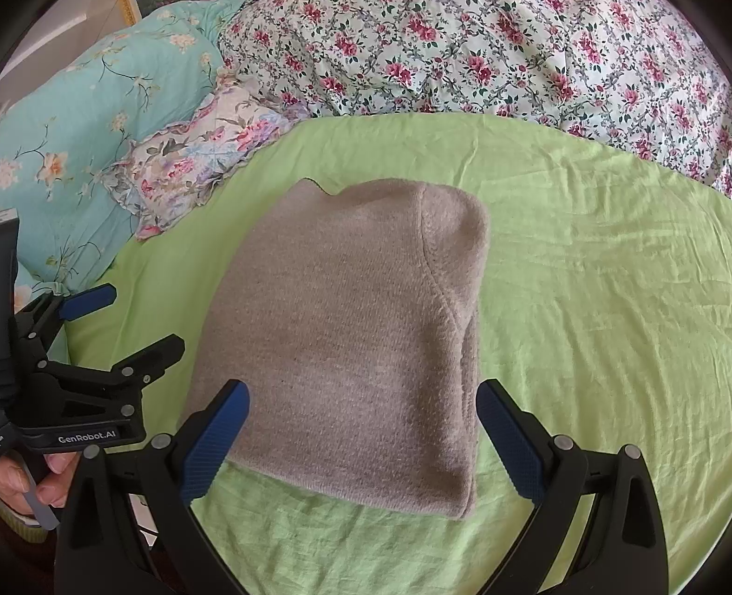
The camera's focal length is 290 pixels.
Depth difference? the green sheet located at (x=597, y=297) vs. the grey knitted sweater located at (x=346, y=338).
It's 0.029 m farther away.
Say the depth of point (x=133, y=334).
Approximately 0.299 m.
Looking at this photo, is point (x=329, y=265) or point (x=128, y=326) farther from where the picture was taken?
It's point (x=128, y=326).
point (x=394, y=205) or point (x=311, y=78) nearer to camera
It looks like point (x=394, y=205) is nearer.
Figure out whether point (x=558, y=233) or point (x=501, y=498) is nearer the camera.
Point (x=501, y=498) is nearer.
